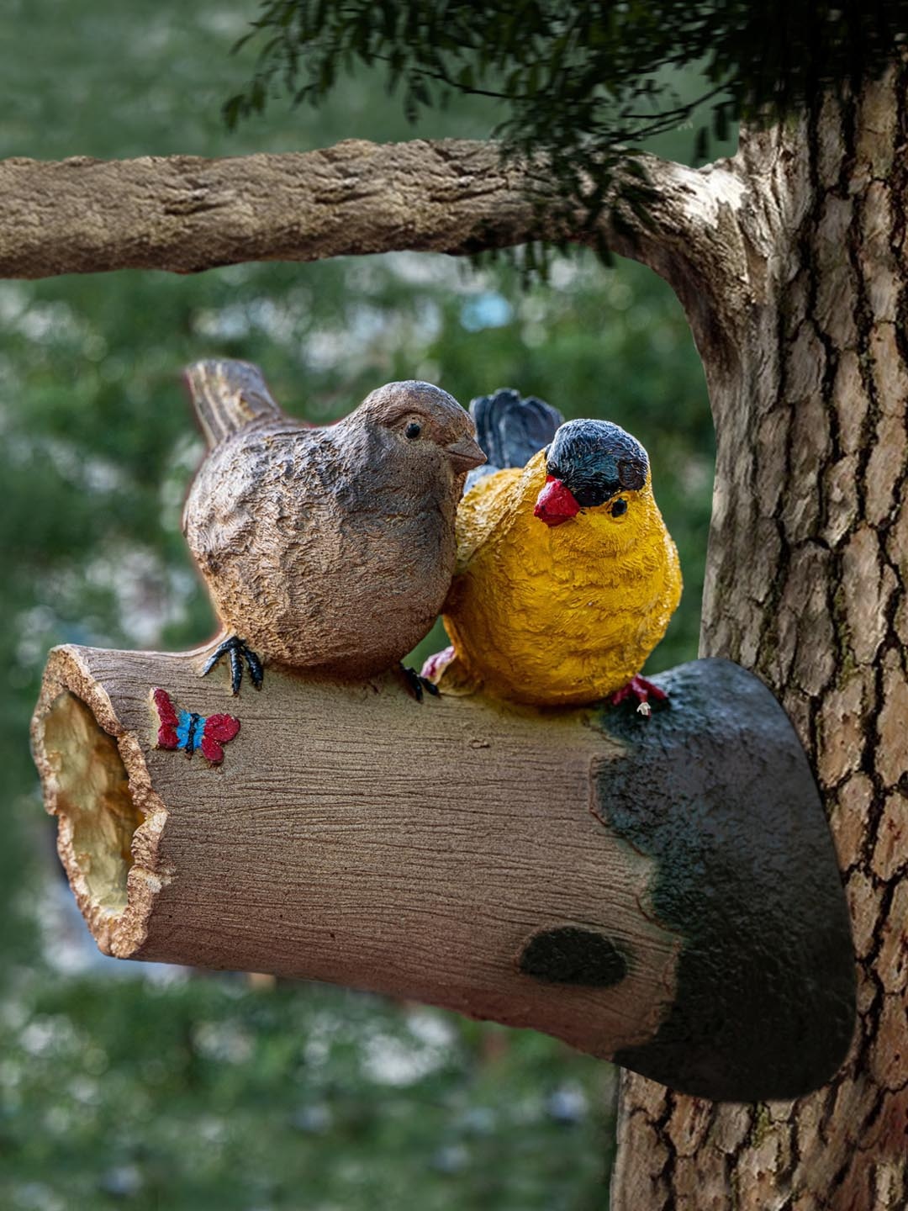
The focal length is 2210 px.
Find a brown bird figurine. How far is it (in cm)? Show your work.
Position in the image: (326, 523)
Endpoints: (321, 671), (328, 426)
Apparent size = sqrt((328 - 321)**2 + (671 - 426)**2) = 245 px
Physical size ~ 7.1 cm
Depth = focal length * physical size / apparent size = 2210 * 7.1 / 245 = 64.0 cm
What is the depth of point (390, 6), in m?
0.663
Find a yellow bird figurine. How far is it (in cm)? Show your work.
Position in the image: (556, 562)
Endpoints: (556, 412), (556, 705)
Apparent size = 705 - 412 = 293 px
Physical size ~ 8.8 cm
Depth = focal length * physical size / apparent size = 2210 * 8.8 / 293 = 66.4 cm
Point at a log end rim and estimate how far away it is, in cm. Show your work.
Position in the image: (97, 804)
Endpoints: (60, 647), (136, 957)
Apparent size = sqrt((136 - 60)**2 + (957 - 647)**2) = 319 px
Physical size ~ 9.3 cm
Depth = focal length * physical size / apparent size = 2210 * 9.3 / 319 = 64.4 cm
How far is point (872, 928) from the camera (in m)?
0.691
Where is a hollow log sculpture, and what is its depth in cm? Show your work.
Position in the image: (475, 859)
Endpoints: (39, 768), (844, 932)
Apparent size = sqrt((844 - 39)**2 + (932 - 768)**2) = 822 px
Physical size ~ 24.6 cm
Depth = focal length * physical size / apparent size = 2210 * 24.6 / 822 = 66.1 cm
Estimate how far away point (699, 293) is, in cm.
74.1
